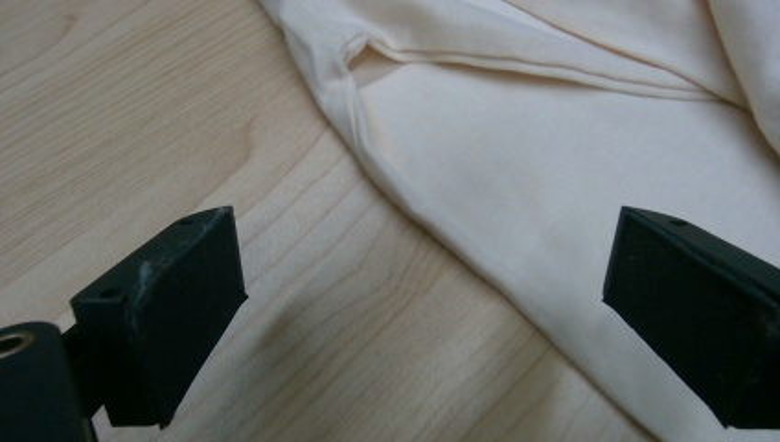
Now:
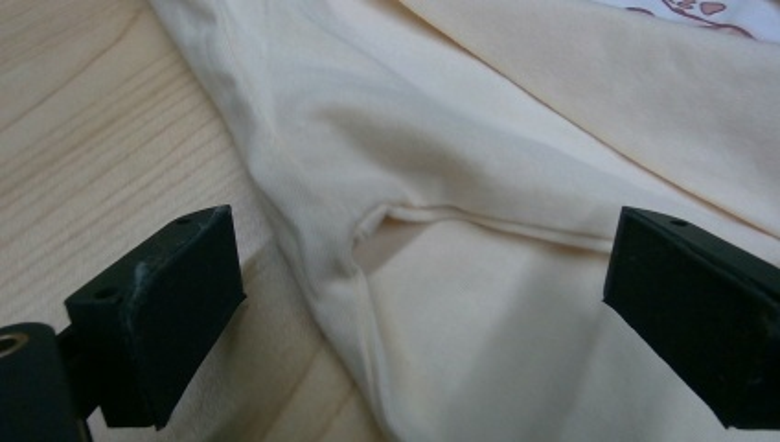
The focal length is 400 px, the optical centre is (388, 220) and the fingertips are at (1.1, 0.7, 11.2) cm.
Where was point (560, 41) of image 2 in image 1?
out of view
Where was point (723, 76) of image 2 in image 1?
out of view
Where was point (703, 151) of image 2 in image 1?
[614, 14]
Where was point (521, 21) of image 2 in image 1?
out of view
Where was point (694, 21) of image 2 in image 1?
out of view
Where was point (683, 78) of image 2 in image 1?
out of view
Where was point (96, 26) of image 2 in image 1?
out of view
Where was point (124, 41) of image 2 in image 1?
out of view
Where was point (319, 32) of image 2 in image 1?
out of view
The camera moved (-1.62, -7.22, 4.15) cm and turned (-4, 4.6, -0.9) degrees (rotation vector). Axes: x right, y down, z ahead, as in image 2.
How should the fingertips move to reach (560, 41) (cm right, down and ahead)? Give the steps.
In image 1: out of view, so can't triangulate
Depth by eye ~ 12.7 cm
Right of the camera = (x - centre x) * depth / focal length = (560 - 388) * 12.7 / 400 = 5.5 cm
Down from the camera = (y - centre y) * depth / focal length = (41 - 220) * 12.7 / 400 = -5.7 cm
From the fingertips = (right, down, depth) - fingertips = (5.5, -5.7, 12.7) - (1.1, 0.7, 11.2) = (4.4, -6.4, 1.5) cm
Would the fingertips close on that exact spot? no
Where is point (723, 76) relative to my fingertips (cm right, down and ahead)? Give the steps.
In image 1: out of view, so can't triangulate
Depth by eye ~ 12.0 cm
Right of the camera ~ 10.2 cm
Down from the camera ~ -4.4 cm
From the fingertips = (right, down, depth) - fingertips = (10.2, -4.4, 12.0) - (1.1, 0.7, 11.2) = (9.1, -5.1, 0.8) cm
Would the fingertips close on that exact spot? no
